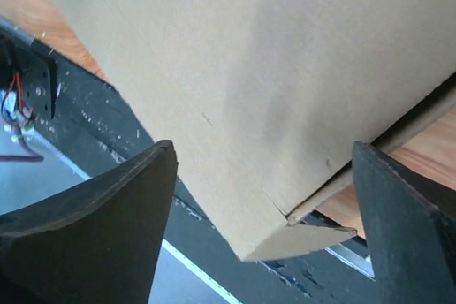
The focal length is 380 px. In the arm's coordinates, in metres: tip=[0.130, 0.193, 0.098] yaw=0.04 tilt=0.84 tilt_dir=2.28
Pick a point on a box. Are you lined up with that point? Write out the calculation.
Box: pixel (291, 20)
Spot straight below the gripper: (290, 129)
Offset right in the picture ≈ 0.000 m
Offset up in the picture ≈ 0.048 m
Picture right, in the arm's axes = (cos(yaw), sin(yaw)) = (cos(0.04), sin(0.04)) = (0.999, 0.040)
Picture up, in the arm's axes = (-sin(yaw), cos(yaw)) = (-0.040, 0.999)
Move = offset right × picture right + offset up × picture up = 0.000 × (0.999, 0.040) + 0.048 × (-0.040, 0.999) = (-0.002, 0.048) m
New position = tip + move = (0.130, 0.193) + (-0.002, 0.048) = (0.128, 0.241) m
Distance to move = √((-0.002)² + 0.048²) = 0.048 m
Lined up (within 0.02 m)? 0.048 ≥ 0.02, so no
